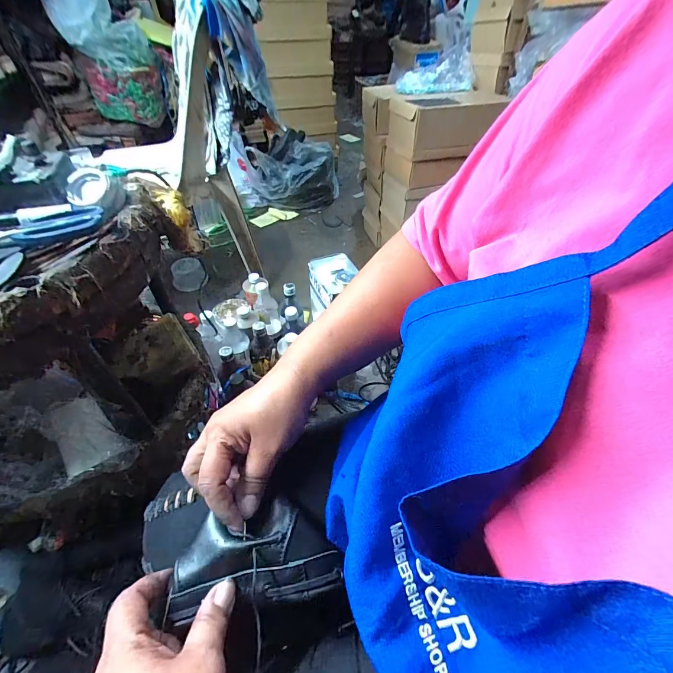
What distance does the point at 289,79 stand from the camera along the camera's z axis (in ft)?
4.944

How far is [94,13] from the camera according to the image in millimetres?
1141

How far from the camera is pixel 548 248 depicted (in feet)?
0.567

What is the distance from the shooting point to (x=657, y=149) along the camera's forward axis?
0.138 meters

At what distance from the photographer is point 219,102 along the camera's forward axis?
0.789 metres

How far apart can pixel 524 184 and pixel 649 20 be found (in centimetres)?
7.1

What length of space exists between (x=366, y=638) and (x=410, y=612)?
0.025 m

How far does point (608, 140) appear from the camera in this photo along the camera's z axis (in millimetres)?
155

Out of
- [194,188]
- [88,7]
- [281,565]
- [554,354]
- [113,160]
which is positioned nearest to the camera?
[554,354]

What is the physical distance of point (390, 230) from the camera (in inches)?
48.38

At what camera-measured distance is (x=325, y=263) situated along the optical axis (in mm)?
902

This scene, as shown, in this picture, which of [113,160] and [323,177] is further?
[323,177]

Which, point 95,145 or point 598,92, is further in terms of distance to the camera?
point 95,145

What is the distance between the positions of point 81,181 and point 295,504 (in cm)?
42.6

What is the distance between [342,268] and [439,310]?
0.716 m

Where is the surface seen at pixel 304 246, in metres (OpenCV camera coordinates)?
(-0.129, -0.367, 1.403)

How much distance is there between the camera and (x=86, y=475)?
0.414 metres

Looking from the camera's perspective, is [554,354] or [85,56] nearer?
[554,354]

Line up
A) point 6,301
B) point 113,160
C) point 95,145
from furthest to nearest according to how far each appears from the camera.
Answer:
point 95,145, point 113,160, point 6,301

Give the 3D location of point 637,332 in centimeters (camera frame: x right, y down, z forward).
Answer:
(11.9, -0.2, 13.5)

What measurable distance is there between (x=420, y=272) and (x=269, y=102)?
714mm

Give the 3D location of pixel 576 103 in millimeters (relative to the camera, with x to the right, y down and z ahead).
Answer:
(112, -109, 160)

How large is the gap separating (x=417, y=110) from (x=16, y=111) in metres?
1.223
